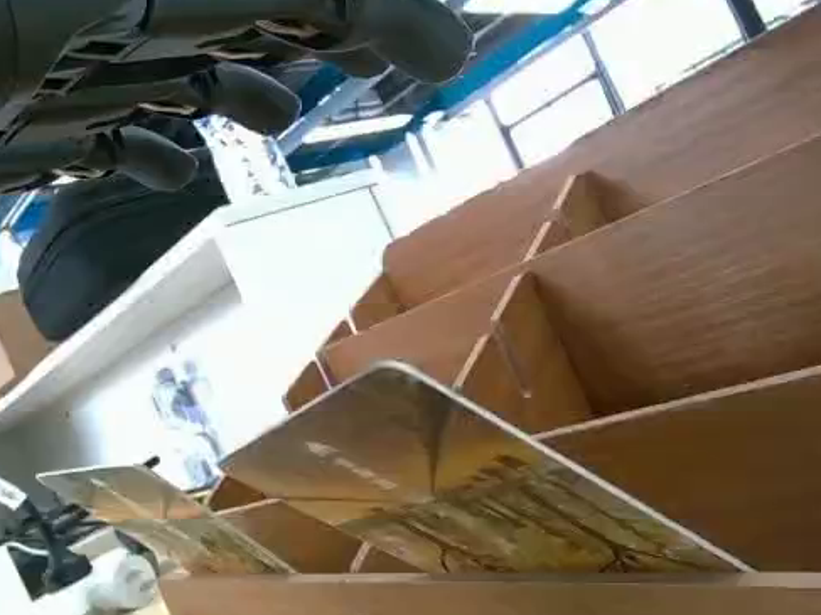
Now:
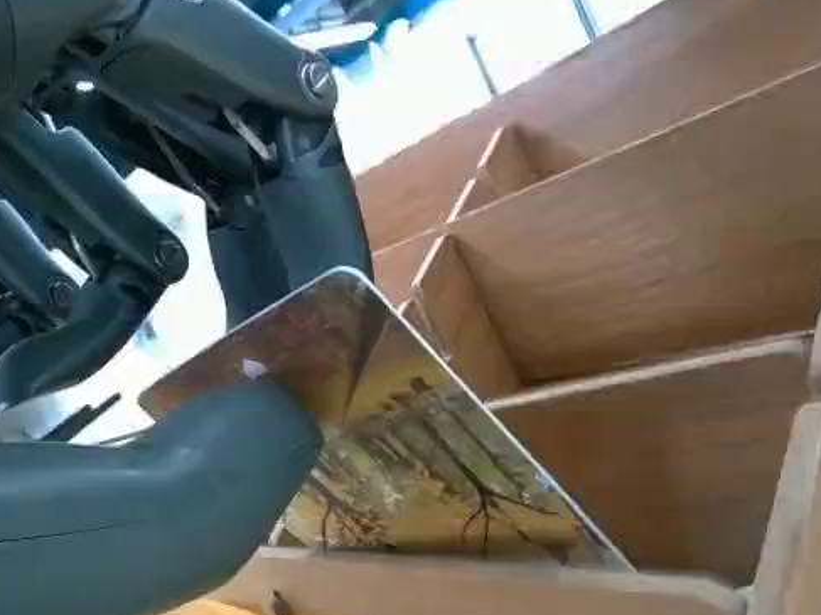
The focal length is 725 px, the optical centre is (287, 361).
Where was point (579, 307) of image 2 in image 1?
[667, 343]
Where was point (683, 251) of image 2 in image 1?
[783, 281]
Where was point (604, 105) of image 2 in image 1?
[682, 149]
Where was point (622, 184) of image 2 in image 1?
[716, 214]
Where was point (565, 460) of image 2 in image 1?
[683, 478]
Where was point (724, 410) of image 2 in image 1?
out of view
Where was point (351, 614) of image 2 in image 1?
out of view
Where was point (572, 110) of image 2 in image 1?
[648, 155]
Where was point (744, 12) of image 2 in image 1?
out of view
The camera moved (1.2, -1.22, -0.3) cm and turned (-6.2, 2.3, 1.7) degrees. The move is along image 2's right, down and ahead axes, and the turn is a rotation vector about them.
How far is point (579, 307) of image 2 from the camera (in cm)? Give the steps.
Match in image 1: (667, 343)
Lens distortion: small
Corrected for the turn = (667, 343) rotated by (6.2, -2.3, -1.7) degrees = (632, 254)
Parallax in x = 632 - 579 = 53 px
Pixels from centre = 632 - 287 = 345 px
Depth = (focal length * move right - pixels from centre * move ahead) / parallax = (725 * 1.2 - 345 * (-0.3)) / 53 = (870 - (-103.5)) / 53 = 973.5 / 53 = 18.4 cm
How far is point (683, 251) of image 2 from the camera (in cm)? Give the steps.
Match in image 1: (783, 281)
Lens distortion: small
Corrected for the turn = (783, 281) rotated by (6.2, -2.3, -1.7) degrees = (746, 189)
Parallax in x = 746 - 683 = 63 px
Pixels from centre = 746 - 287 = 459 px
Depth = (focal length * move right - pixels from centre * move ahead) / parallax = (725 * 1.2 - 459 * (-0.3)) / 63 = (870 - (-137.7)) / 63 = 1007.7 / 63 = 16.0 cm
